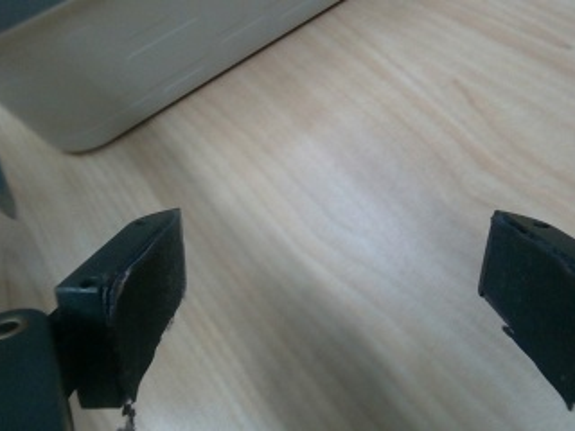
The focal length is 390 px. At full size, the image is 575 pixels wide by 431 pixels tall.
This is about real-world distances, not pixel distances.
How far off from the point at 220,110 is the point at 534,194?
0.155 m

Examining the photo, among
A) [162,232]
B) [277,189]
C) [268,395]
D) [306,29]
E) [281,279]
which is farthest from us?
[306,29]

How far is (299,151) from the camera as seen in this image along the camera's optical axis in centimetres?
18.9

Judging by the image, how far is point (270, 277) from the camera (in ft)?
0.523

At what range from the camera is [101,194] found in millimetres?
194

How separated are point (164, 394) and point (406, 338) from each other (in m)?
0.091

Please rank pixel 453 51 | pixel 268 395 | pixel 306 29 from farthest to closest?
pixel 306 29
pixel 453 51
pixel 268 395

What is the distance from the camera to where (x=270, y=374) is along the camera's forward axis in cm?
14.1

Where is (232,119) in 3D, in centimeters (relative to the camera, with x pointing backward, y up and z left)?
(-20.6, 5.1, 2.9)

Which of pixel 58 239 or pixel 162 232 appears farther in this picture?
pixel 58 239

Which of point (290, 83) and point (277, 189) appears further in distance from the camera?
point (290, 83)

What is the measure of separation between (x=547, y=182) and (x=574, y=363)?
119 millimetres

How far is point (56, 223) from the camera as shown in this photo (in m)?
0.189

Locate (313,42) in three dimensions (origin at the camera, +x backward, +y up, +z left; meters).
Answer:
(-0.227, 0.101, -0.015)

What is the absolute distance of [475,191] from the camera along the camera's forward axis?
6.48 inches

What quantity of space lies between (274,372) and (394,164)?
103mm

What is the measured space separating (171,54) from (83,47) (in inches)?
1.62

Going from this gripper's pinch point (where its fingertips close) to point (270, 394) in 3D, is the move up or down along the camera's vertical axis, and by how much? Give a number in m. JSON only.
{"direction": "down", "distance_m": 0.055}

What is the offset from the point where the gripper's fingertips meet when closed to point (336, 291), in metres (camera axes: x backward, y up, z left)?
(-0.040, -0.021, -0.009)

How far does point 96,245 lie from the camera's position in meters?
0.180

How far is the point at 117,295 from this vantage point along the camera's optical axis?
63mm

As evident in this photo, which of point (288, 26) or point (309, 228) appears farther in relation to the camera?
point (288, 26)

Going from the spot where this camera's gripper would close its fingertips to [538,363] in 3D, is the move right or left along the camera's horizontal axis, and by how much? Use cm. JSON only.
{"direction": "right", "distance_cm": 3.8}

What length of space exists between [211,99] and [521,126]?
15.7 centimetres

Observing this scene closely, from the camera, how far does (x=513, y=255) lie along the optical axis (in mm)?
80

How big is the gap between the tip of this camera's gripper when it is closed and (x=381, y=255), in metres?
0.053

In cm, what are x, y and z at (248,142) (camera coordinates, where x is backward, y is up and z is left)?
(-19.6, 3.7, 1.9)
